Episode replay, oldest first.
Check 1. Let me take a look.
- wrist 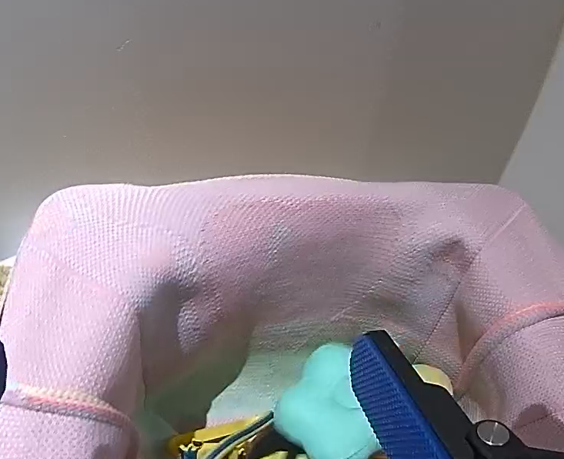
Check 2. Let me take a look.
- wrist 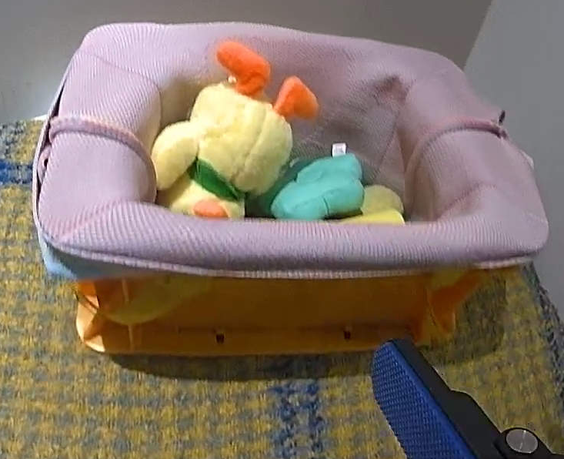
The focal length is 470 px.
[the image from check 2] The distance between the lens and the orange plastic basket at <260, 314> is 31.3cm.
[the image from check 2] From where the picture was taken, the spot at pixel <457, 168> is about 29.4cm away.
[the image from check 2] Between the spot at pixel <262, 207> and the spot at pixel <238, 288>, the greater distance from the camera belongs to the spot at pixel <262, 207>.
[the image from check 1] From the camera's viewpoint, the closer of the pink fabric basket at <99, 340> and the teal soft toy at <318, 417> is the pink fabric basket.
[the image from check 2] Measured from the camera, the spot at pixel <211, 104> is 28.9cm away.
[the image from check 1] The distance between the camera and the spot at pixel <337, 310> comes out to 28.7cm.
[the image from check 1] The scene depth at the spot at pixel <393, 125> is 38.8cm.
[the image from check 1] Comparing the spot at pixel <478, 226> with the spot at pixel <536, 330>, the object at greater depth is the spot at pixel <478, 226>.
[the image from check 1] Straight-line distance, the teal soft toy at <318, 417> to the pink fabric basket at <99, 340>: 12.3cm.
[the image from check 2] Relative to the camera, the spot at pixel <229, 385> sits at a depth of 31.8cm.
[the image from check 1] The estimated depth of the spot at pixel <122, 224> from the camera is 22.2cm.
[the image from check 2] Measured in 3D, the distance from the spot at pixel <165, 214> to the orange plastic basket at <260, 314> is 12.5cm.
